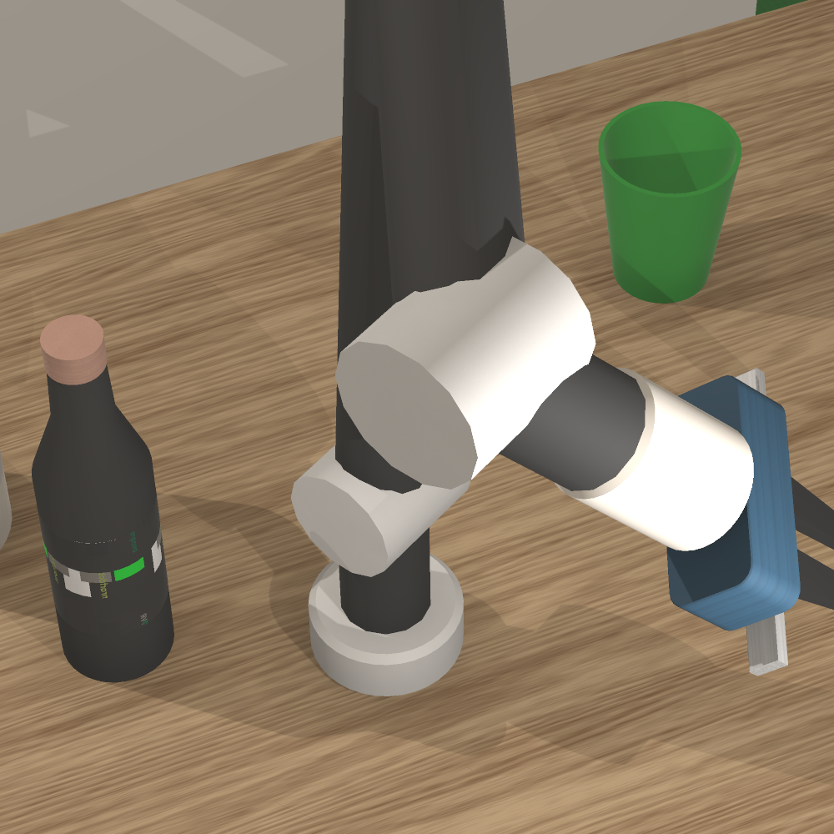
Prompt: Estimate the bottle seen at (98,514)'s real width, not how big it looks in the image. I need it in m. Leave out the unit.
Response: 0.06

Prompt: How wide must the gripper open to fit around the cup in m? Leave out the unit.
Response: 0.07

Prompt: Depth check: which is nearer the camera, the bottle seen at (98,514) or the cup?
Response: bottle

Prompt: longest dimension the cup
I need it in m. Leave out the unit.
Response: 0.12

